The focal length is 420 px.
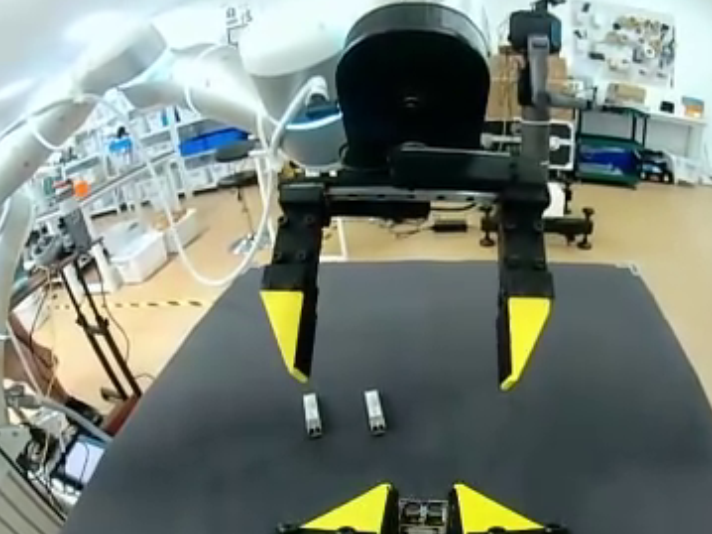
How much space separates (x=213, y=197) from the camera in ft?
14.461

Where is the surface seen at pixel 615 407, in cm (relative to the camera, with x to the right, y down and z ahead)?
(25.8, 13.6, 34.3)

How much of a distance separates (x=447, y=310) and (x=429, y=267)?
122mm

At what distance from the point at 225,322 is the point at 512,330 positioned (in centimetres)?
52.0

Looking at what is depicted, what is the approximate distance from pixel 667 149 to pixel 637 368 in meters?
4.100

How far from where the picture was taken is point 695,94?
9.320ft

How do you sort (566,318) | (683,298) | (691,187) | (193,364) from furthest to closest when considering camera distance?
(691,187), (683,298), (193,364), (566,318)

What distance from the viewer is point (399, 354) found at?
1.570 feet

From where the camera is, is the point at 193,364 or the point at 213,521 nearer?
the point at 213,521

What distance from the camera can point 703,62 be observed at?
2.653 m

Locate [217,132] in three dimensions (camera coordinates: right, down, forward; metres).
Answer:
(-1.515, -1.467, 4.169)

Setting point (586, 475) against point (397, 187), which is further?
point (586, 475)

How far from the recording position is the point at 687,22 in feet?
8.257

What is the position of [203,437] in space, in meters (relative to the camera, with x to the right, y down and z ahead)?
(-0.173, 0.175, 0.408)

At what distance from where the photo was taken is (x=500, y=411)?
1.225 ft

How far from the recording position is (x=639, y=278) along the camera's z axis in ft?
1.788

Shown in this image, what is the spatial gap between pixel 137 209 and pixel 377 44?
416.5 cm

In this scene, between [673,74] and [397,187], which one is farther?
[673,74]

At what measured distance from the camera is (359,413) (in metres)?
0.406

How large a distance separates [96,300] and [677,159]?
5.119 m

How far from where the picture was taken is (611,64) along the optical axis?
299.7cm

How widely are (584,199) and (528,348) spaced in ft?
10.696

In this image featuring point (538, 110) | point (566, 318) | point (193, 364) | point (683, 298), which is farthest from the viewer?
point (538, 110)
